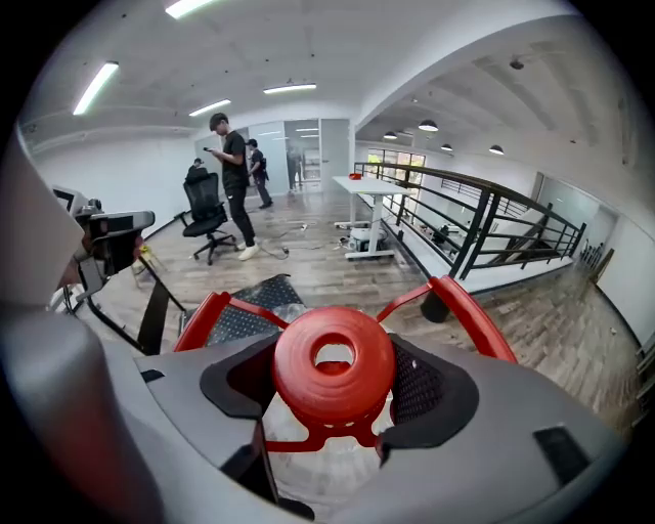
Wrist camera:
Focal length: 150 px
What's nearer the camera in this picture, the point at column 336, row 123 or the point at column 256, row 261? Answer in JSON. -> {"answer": "point at column 256, row 261"}
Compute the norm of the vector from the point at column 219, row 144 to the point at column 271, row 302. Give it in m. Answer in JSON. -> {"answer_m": 5.5}
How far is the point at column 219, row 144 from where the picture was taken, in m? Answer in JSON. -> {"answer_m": 3.4}
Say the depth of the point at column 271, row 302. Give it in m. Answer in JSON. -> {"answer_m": 1.0}
